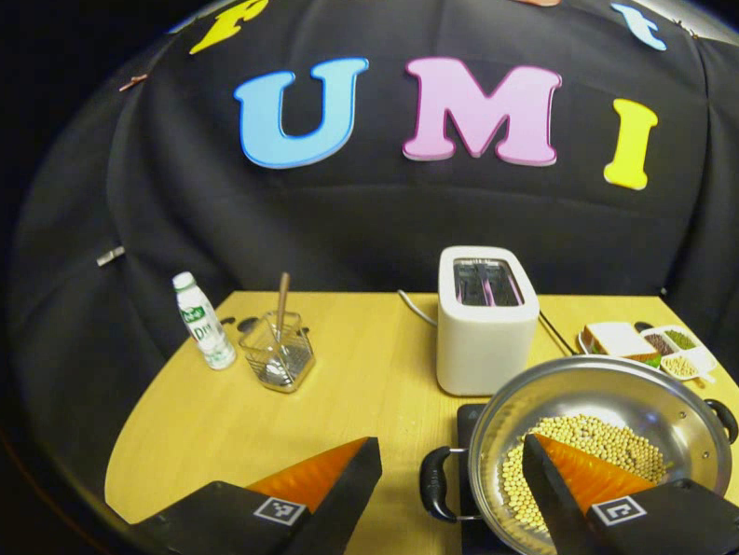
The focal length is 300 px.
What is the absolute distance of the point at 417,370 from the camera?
453mm

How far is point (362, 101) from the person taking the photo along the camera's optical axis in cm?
58.6

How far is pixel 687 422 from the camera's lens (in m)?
0.141

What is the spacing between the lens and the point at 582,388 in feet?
0.808

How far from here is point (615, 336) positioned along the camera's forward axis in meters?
0.366

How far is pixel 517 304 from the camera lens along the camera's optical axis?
13.17 inches

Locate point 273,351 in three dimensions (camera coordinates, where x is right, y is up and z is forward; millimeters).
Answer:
(-145, -115, 409)

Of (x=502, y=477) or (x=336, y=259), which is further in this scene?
(x=336, y=259)

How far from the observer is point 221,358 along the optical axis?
49.5 centimetres

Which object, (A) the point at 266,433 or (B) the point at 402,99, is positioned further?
(B) the point at 402,99

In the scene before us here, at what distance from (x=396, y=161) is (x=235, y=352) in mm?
578

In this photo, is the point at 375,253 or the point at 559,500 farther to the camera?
the point at 375,253

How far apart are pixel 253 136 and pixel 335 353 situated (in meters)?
0.623

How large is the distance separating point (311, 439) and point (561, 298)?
613 mm

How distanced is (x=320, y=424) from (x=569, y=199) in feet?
2.548

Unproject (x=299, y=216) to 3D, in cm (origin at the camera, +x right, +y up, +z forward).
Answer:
(-18.6, 17.6, 74.3)

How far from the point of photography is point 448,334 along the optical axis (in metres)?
0.343

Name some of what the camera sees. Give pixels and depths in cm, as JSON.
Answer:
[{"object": "table", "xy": [228, 412], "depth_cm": 40.2}]
